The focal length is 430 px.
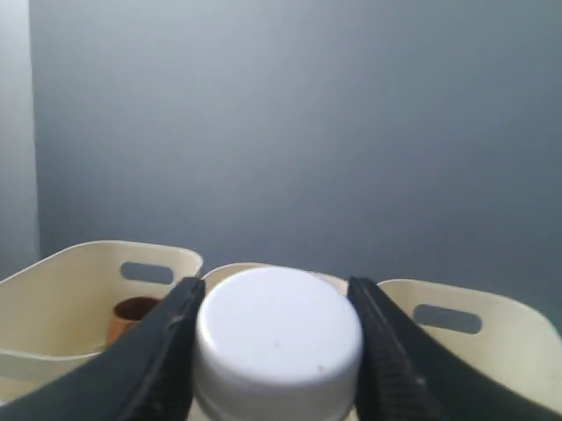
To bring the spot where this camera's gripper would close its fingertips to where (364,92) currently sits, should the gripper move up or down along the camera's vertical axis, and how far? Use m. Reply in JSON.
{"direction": "up", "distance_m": 0.211}

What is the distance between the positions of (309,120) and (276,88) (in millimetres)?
88

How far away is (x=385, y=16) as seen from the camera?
0.742m

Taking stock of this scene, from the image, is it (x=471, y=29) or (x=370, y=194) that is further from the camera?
(x=370, y=194)

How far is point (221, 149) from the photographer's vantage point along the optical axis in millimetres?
868

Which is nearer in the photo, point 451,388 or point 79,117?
point 451,388

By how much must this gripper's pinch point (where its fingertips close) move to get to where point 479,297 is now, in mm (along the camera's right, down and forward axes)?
(228, 88, 375)

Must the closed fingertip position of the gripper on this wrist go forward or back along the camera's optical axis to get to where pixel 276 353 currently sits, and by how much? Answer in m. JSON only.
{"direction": "back", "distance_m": 0.041}

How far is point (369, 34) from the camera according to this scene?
75.5 cm

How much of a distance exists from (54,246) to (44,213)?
3.22 inches

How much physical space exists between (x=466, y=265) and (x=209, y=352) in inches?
31.99

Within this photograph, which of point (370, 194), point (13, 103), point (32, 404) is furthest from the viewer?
point (13, 103)

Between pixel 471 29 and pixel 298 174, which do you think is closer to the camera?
pixel 471 29

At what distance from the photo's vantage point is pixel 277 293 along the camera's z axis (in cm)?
10.4

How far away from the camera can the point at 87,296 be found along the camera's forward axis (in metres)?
0.561

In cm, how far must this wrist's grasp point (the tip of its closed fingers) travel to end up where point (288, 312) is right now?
2.6

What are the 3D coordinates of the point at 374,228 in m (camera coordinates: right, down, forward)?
(0.181, 0.070, 0.827)

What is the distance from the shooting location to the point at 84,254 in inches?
21.94

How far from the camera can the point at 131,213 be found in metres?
0.950

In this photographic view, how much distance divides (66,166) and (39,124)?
109mm

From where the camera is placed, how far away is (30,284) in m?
0.481

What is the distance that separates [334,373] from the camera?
74 millimetres

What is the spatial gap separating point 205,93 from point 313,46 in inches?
8.98

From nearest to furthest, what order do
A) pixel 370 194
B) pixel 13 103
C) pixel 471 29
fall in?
1. pixel 471 29
2. pixel 370 194
3. pixel 13 103

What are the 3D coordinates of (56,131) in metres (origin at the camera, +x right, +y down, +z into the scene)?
(-0.487, -0.133, 0.954)

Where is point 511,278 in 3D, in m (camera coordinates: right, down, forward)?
(0.420, 0.156, 0.790)

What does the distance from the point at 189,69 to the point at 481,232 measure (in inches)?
24.72
